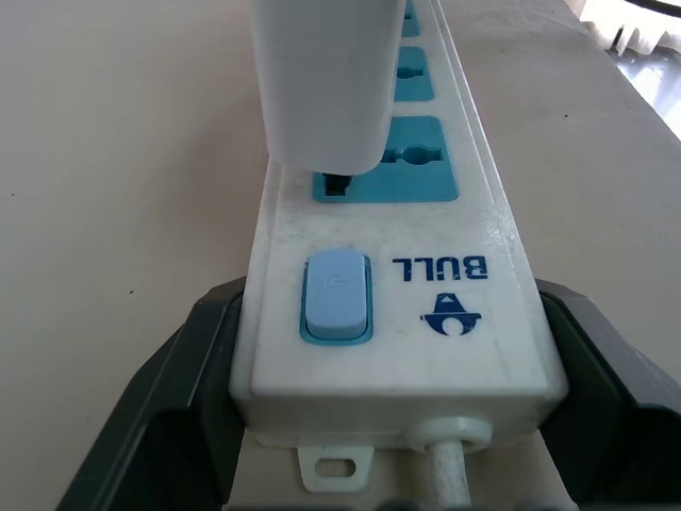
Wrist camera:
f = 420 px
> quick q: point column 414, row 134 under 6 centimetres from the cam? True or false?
False
